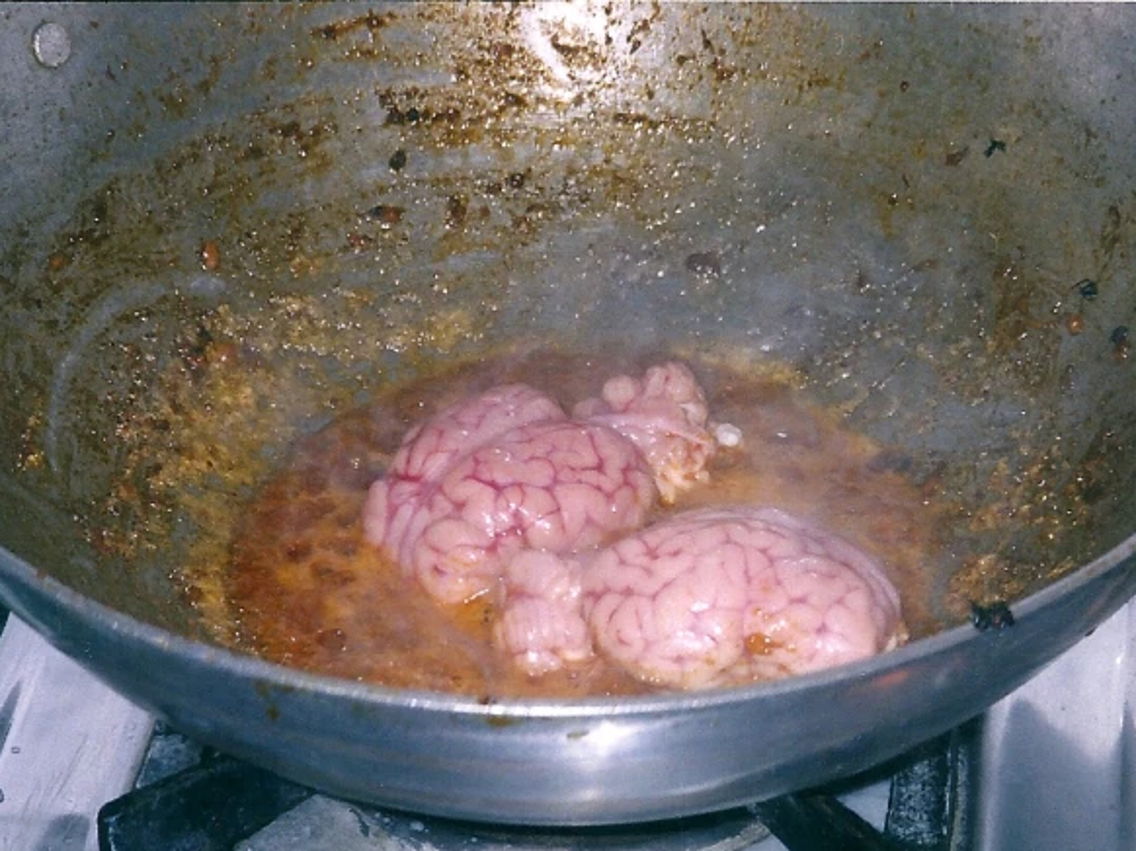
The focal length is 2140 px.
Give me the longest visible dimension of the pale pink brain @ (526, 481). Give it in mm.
90
